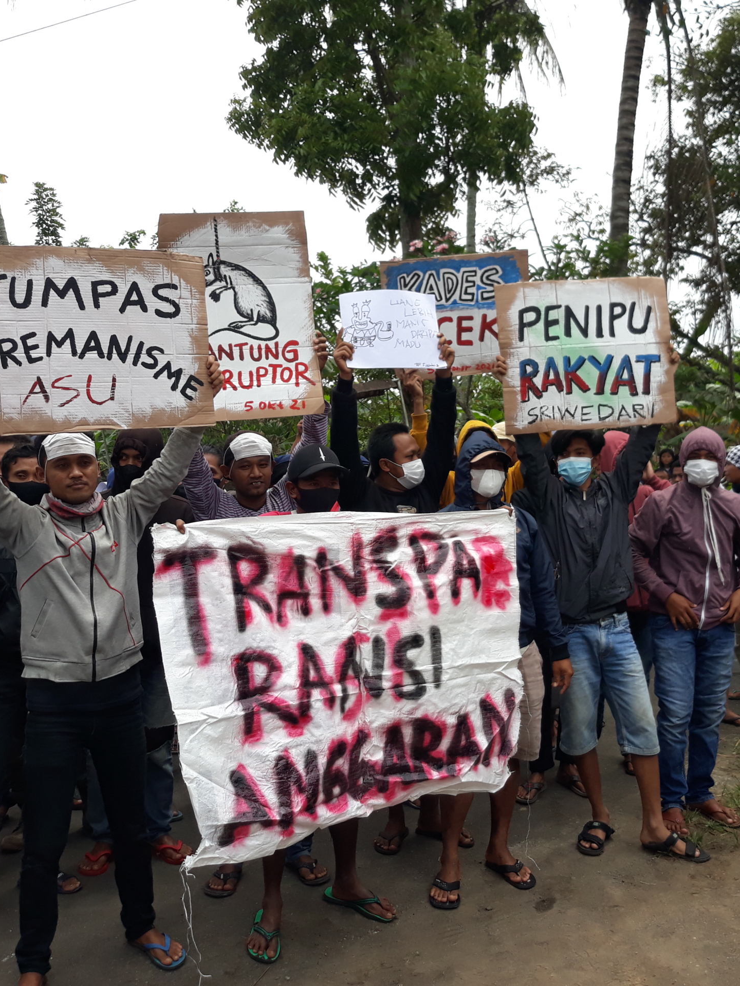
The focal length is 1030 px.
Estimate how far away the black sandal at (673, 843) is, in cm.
399.8
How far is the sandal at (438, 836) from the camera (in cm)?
418.0
